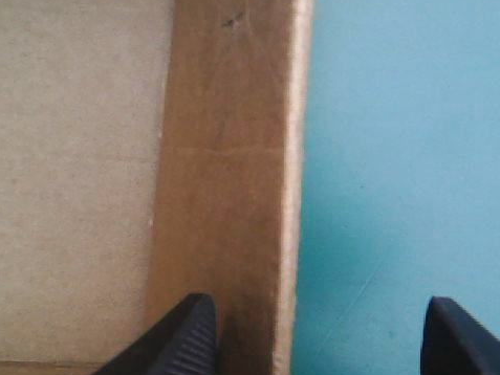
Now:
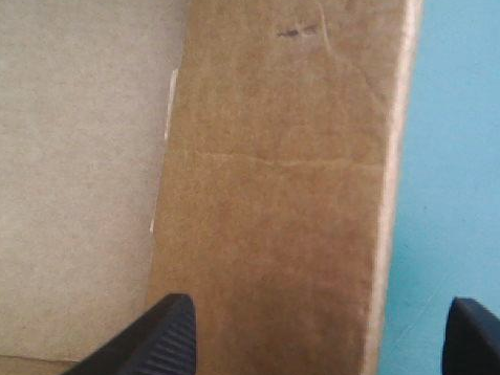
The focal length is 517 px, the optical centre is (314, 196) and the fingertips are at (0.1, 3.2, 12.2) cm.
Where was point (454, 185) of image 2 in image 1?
[389, 163]
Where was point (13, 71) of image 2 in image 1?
out of view
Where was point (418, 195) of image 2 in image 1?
[355, 175]
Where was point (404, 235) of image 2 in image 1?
[342, 215]
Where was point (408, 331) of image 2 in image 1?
[350, 308]
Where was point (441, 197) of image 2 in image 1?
[377, 175]
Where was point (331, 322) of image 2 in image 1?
[252, 304]
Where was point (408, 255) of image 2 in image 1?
[348, 234]
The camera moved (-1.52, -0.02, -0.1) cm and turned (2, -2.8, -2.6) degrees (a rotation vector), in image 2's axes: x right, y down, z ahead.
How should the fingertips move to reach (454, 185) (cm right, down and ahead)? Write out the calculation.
Same point in image 1: (389, 163)
Lens distortion: small
Corrected for the turn = (389, 163) rotated by (-2, 2.8, 2.6) degrees = (416, 185)
Disparity in x = 416 - 454 = -38 px
Pixels from centre = 416 - 314 = 102 px
Depth = (focal length * move right - pixels from centre * move ahead) / disparity = (517 * (-1.52) - 102 * (-0.1)) / (-38) = (-785.84 - (-10.2)) / (-38) = -775.64 / (-38) = 20.4 cm
Right of the camera = (x - centre x) * depth / focal length = (454 - 314) * 20.4 / 517 = 5.5 cm
Down from the camera = (y - centre y) * depth / focal length = (185 - 196) * 20.4 / 517 = -0.4 cm
From the fingertips = (right, down, depth) - fingertips = (5.5, -0.4, 20.4) - (0.1, 3.2, 12.2) = (5.4, -3.6, 8.2) cm
If I closed now, would that point be between the fingertips? no
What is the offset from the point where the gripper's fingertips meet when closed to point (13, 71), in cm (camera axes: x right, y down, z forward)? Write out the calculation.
Same point in image 1: out of view, so can't triangulate
Estimated depth: about 20.0 cm
Right of the camera = (x - centre x) * depth / focal length = (13 - 314) * 20.0 / 517 = -11.6 cm
Down from the camera = (y - centre y) * depth / focal length = (71 - 196) * 20.0 / 517 = -4.8 cm
From the fingertips = (right, down, depth) - fingertips = (-11.6, -4.8, 20.0) - (0.1, 3.2, 12.2) = (-11.7, -8.0, 7.8) cm
If I closed now, would that point be between the fingertips? no
